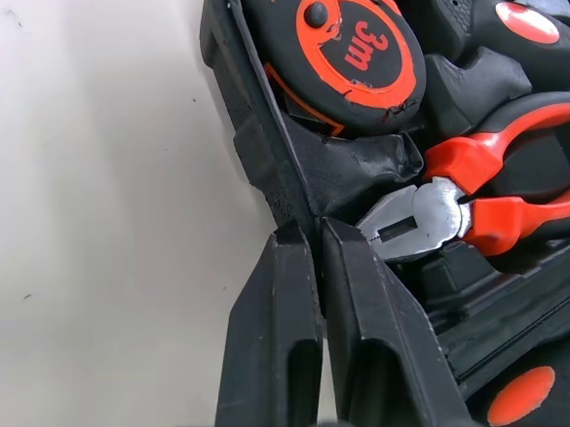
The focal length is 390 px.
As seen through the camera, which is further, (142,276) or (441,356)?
(142,276)

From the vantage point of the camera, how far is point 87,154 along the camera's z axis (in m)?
0.113

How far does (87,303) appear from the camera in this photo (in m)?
0.104

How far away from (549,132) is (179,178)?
137mm

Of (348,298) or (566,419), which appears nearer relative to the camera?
(348,298)

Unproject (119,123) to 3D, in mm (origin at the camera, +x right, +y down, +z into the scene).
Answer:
(-52, -28, 119)

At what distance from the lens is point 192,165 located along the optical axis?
0.123 meters

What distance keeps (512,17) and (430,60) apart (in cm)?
5.1

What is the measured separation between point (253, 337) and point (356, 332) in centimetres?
1.7

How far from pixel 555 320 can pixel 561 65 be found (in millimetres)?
104

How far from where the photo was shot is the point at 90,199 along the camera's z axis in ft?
0.363

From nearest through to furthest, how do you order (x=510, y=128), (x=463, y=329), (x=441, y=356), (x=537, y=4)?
(x=441, y=356), (x=463, y=329), (x=510, y=128), (x=537, y=4)

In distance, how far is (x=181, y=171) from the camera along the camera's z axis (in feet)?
0.399

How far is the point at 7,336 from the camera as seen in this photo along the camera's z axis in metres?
0.096

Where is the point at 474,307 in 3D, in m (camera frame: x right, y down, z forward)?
(0.052, 0.026, 0.105)

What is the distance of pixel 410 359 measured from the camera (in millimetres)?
59

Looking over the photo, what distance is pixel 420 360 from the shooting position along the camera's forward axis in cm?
5.9

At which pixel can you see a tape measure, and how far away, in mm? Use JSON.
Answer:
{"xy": [355, 54], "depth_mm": 109}
